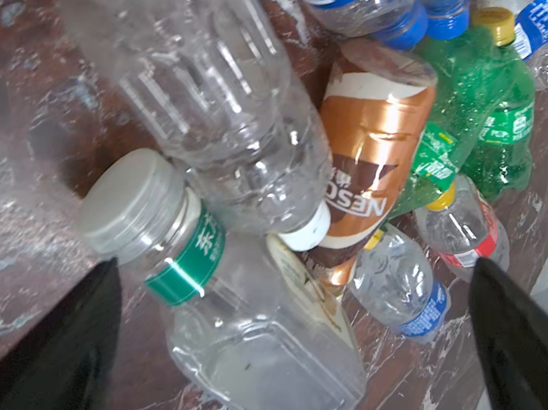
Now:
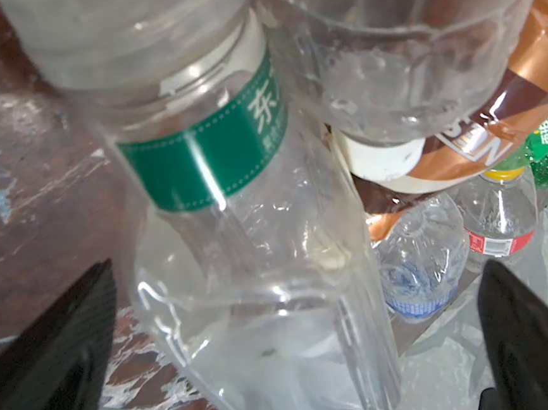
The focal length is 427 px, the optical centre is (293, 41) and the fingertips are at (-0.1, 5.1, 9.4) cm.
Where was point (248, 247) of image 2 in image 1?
[218, 309]
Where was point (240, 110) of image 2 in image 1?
[193, 245]
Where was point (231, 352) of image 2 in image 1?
[228, 371]
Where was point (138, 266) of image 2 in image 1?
[171, 338]
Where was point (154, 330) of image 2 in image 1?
[189, 372]
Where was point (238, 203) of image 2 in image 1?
[208, 289]
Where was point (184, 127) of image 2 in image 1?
[171, 262]
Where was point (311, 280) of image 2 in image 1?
[256, 319]
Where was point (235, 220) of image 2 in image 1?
[210, 297]
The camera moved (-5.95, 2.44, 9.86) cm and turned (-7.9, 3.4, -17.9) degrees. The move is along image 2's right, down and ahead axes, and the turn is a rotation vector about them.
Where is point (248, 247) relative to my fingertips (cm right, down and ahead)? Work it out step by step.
Match in image 1: (218, 309)
Lens distortion: small
With the camera's turn undone = (218, 309) rotated by (7.9, -3.4, 17.9) degrees = (132, 201)
Parallax in x = 132 − 248 = -116 px
Pixels from centre = 132 − 293 = -161 px
Depth = (focal length × move right − pixels from centre × move ahead) / parallax = (427 × (-5.95) − (-161) × 9.86) / (-116) = (-2540.65 − (-1587.46)) / (-116) = -953.19 / (-116) = 8.2 cm
Right of the camera ≈ -0.9 cm
Down from the camera ≈ 3.7 cm
Offset = (right, down, depth) − fingertips = (-0.9, 3.7, 8.2) − (-0.1, 5.1, 9.4) = (-0.8, -1.4, -1.2) cm
Would the fingertips close on that exact spot? maybe
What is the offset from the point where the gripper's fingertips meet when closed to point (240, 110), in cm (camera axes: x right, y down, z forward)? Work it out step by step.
Match in image 1: (193, 245)
Lens distortion: small
With the camera's turn undone = (193, 245) rotated by (7.9, -3.4, 17.9) degrees = (124, 138)
Parallax in x = 124 − 240 = -116 px
Pixels from centre = 124 − 293 = -169 px
Depth = (focal length × move right − pixels from centre × move ahead) / parallax = (427 × (-5.95) − (-169) × 9.86) / (-116) = (-2540.65 − (-1666.34)) / (-116) = -874.31 / (-116) = 7.5 cm
Right of the camera = (x − centre x) × depth / focal length = (240 − 293) × 7.5 / 427 = -0.9 cm
Down from the camera = (y − centre y) × depth / focal length = (110 − 41) × 7.5 / 427 = 1.2 cm
Offset = (right, down, depth) − fingertips = (-0.9, 1.2, 7.5) − (-0.1, 5.1, 9.4) = (-0.8, -3.9, -1.9) cm
Would the fingertips close on that exact spot? no
